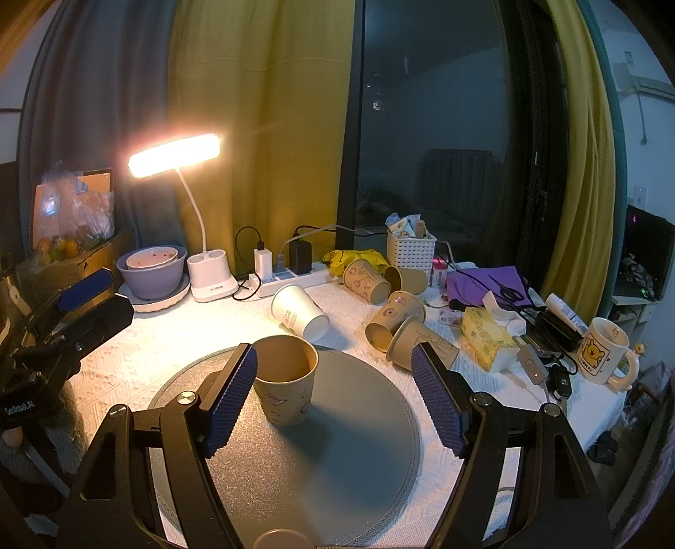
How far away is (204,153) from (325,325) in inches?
13.17

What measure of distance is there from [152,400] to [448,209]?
0.997m

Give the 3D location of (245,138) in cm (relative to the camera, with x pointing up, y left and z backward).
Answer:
(28.1, 18.2, -45.7)

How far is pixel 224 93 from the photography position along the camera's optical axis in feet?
1.229

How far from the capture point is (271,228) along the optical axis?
1.835 feet

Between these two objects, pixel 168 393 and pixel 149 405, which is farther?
pixel 168 393

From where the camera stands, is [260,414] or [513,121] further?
[513,121]

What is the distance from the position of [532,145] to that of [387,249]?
828 millimetres

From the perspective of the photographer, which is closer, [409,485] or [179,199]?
[409,485]

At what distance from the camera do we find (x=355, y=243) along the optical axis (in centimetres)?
66.6

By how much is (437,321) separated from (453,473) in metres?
0.297

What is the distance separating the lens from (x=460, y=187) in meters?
0.862

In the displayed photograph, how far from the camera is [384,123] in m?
0.656

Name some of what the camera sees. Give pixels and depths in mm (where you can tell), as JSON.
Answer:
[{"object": "cup", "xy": [285, 380]}, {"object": "white cloth", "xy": [139, 359], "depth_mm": 300}]

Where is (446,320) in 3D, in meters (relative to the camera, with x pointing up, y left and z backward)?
(-0.082, -0.208, -0.447)

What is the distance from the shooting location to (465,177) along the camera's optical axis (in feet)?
2.803

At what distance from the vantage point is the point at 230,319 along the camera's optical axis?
438 mm

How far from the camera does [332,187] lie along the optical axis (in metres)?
0.543
